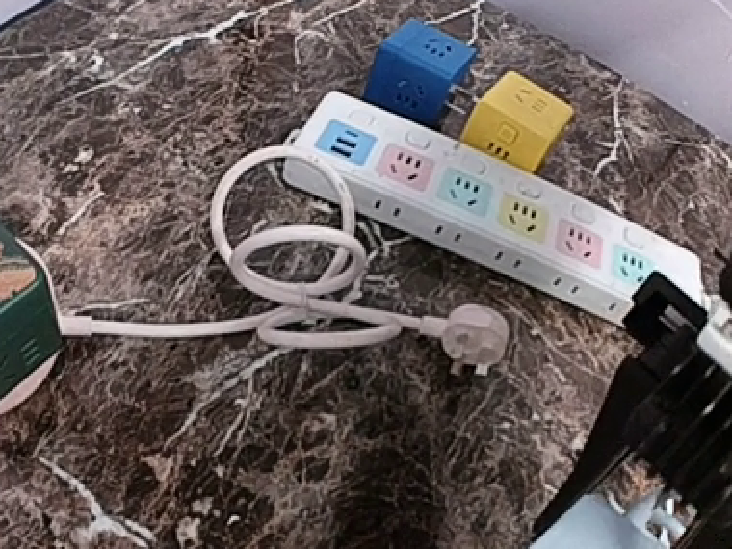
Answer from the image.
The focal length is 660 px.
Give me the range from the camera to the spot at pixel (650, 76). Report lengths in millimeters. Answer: 716 mm
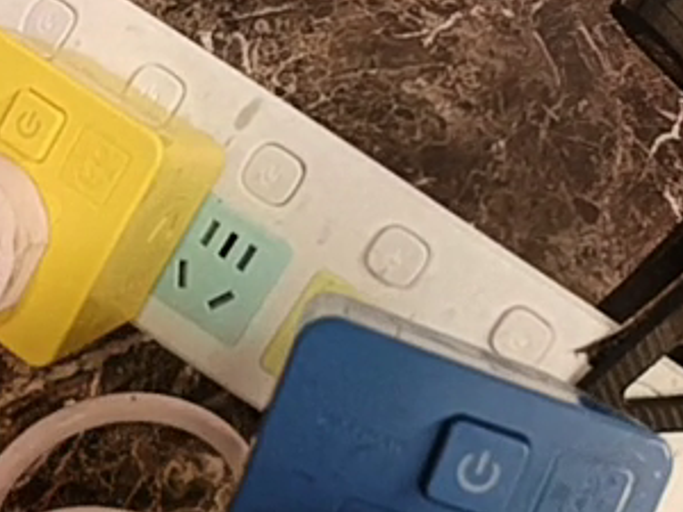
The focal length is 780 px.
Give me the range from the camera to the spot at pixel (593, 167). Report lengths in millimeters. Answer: 403 mm
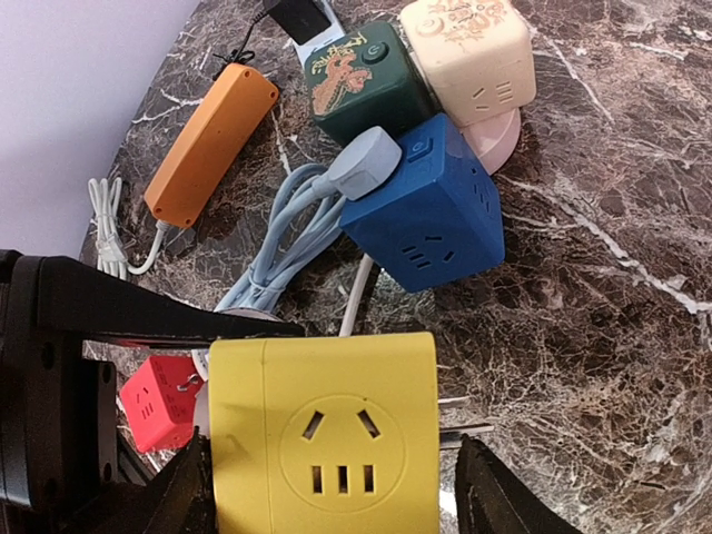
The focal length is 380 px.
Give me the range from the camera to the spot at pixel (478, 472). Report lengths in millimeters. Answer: 76 mm
